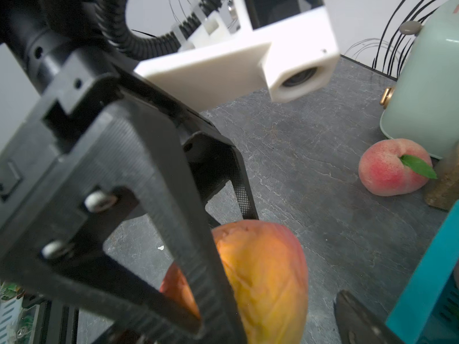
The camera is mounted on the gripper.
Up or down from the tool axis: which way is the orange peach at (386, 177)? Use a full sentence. For pointing at the orange peach at (386, 177), the required vertical shift in the end effector's frame is down.
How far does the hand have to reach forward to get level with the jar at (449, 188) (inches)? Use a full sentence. The forward distance from the fingertips along the gripper's pointing direction to the jar at (449, 188) is 5.4 inches.
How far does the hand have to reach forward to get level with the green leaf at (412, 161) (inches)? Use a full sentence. The forward distance from the fingertips along the gripper's pointing direction to the green leaf at (412, 161) is 6.2 inches.
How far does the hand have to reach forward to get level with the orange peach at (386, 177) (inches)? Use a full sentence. The forward distance from the fingertips along the gripper's pointing direction to the orange peach at (386, 177) is 6.1 inches.
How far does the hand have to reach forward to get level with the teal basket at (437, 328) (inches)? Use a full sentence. The forward distance from the fingertips along the gripper's pointing direction to the teal basket at (437, 328) is 1.9 inches.
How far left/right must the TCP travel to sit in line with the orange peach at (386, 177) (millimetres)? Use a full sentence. The TCP must translate sideways to align with the orange peach at (386, 177), by 175 millimetres to the right.
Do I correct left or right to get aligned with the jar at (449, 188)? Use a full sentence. In the photo, the jar at (449, 188) is found to the right of the gripper.
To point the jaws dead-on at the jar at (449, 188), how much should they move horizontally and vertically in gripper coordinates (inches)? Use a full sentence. The in-plane displacement from the gripper axis to the jar at (449, 188) amounts to 9.5 inches to the right and 1.3 inches down.
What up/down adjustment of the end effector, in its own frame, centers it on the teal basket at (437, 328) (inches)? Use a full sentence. The up/down offset of the teal basket at (437, 328) from the tool axis, in the end effector's frame, is 5.4 inches down.
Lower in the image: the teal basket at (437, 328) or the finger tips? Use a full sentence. The teal basket at (437, 328) is lower in the image.
